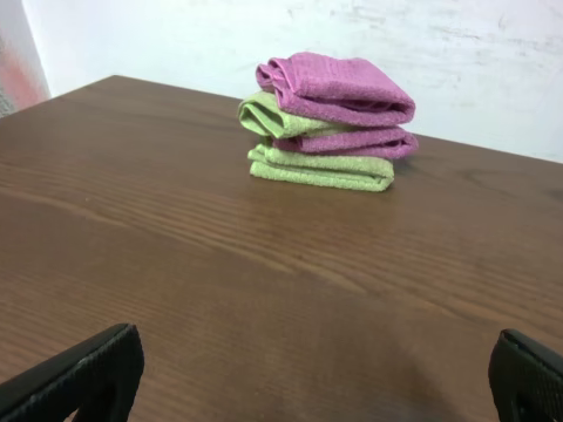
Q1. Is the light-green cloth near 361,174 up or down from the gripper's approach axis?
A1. Down

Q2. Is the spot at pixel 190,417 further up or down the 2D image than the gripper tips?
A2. Down

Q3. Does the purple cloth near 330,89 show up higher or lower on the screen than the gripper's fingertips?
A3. Higher

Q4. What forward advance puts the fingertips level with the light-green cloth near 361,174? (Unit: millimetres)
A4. Roughly 331mm

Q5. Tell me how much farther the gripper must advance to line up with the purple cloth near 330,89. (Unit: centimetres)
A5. Roughly 31.0cm

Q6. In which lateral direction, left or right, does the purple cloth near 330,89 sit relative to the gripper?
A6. Right

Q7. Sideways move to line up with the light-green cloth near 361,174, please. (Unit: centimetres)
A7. Right 5.3cm

